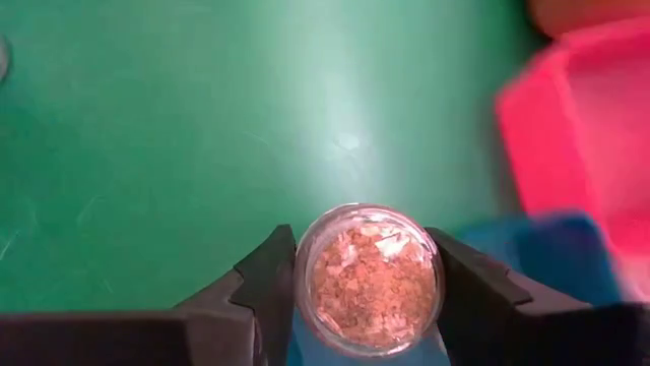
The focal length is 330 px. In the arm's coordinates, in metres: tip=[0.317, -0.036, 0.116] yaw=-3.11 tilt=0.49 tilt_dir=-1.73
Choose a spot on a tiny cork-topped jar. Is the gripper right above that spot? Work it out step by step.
Tiny cork-topped jar: at (369, 280)
Spot straight below the gripper: (360, 240)
Offset right in the picture ≈ -0.003 m
Offset up in the picture ≈ -0.009 m
Picture right, in the arm's axes = (cos(yaw), sin(yaw)) = (cos(-3.11), sin(-3.11)) = (-1.000, -0.032)
Picture up, in the arm's axes = (-sin(yaw), cos(yaw)) = (0.032, -1.000)
Move = offset right * picture right + offset up * picture up = -0.003 * (-1.000, -0.032) + (-0.009) * (0.032, -1.000) = (0.003, 0.009) m
Target = tip + move = (0.317, -0.036) + (0.003, 0.009) = (0.320, -0.027) m
Length of the move = sqrt(0.003^2 + 0.009^2) = 0.009 m
Lined up (within 0.02 m)? 0.009 < 0.02, so yes
